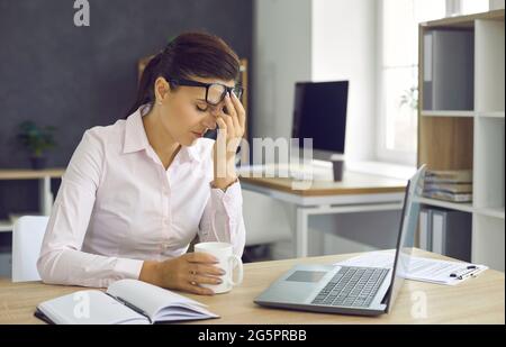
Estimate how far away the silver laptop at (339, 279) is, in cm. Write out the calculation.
Edges: (254, 302), (425, 167)
True size ~ 39.6 cm
Size in pixels = sqrt((425 - 254)**2 + (302 - 167)**2) = 218 px
Focal length ~ 710 px
Depth = focal length * true size / size in pixels = 710 * 39.6 / 218 = 129.0 cm
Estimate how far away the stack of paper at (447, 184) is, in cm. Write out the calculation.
Edges: (423, 186), (472, 186)
True size ~ 17.9 cm
Size in pixels = 472 - 423 = 49 px
Depth = focal length * true size / size in pixels = 710 * 17.9 / 49 = 259.4 cm
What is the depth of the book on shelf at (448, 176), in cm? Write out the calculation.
Edges: (424, 176), (472, 176)
True size ~ 17.6 cm
Size in pixels = 472 - 424 = 48 px
Depth = focal length * true size / size in pixels = 710 * 17.6 / 48 = 260.3 cm
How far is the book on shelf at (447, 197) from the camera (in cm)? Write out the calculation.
Edges: (423, 195), (472, 198)
True size ~ 18.0 cm
Size in pixels = sqrt((472 - 423)**2 + (198 - 195)**2) = 49 px
Depth = focal length * true size / size in pixels = 710 * 18.0 / 49 = 260.8 cm
